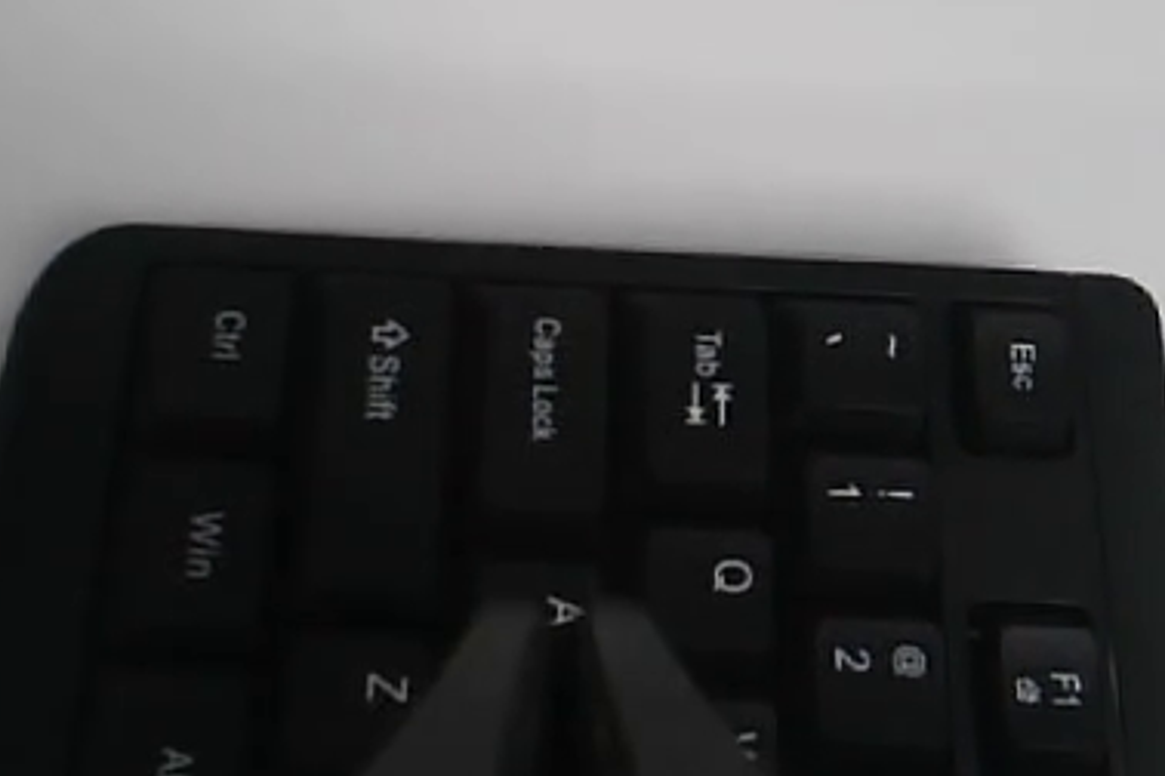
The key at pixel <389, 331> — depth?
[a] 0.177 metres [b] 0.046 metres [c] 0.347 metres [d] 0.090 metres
a
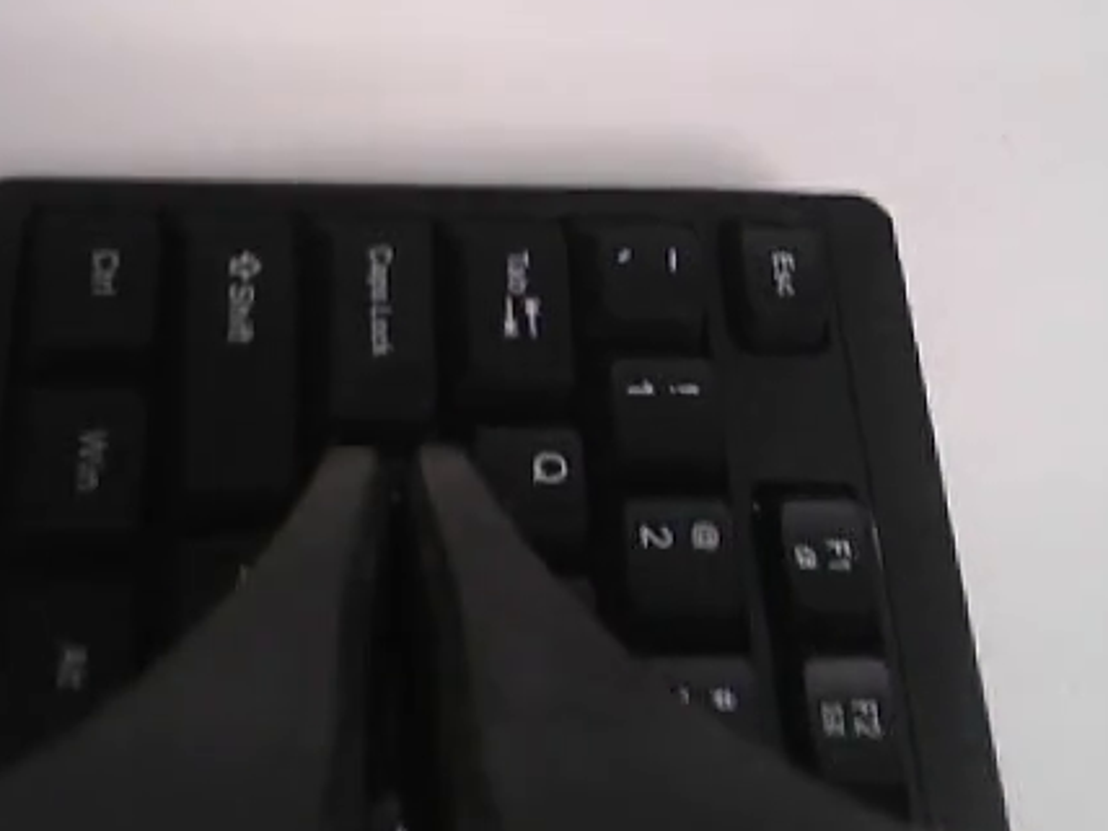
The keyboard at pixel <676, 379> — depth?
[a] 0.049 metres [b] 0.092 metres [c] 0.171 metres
c
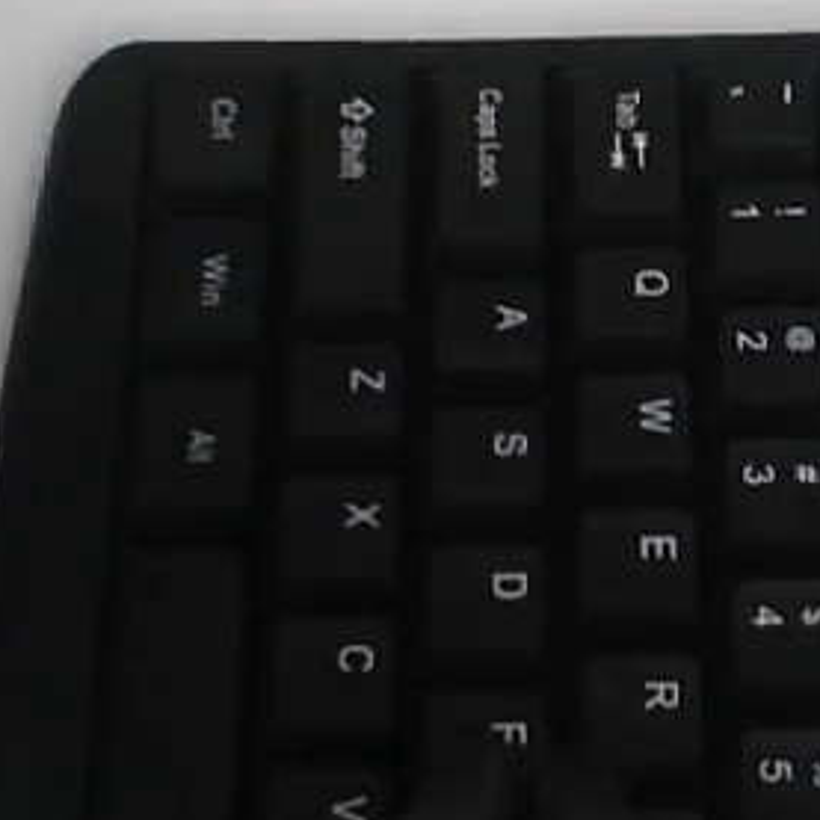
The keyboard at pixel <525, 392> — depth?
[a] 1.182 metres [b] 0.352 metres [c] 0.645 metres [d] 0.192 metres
d
